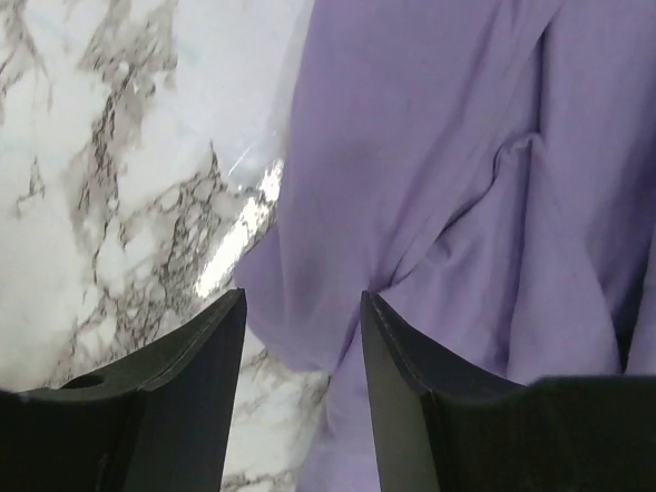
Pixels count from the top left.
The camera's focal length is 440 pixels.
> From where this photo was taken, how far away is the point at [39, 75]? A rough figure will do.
around 20 centimeters
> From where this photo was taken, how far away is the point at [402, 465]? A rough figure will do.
around 8 centimeters
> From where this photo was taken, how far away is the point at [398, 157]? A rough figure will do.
around 18 centimeters
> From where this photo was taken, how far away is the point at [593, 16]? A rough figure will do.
around 19 centimeters
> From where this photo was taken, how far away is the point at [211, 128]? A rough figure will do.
around 21 centimeters
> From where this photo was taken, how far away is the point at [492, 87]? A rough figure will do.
around 18 centimeters
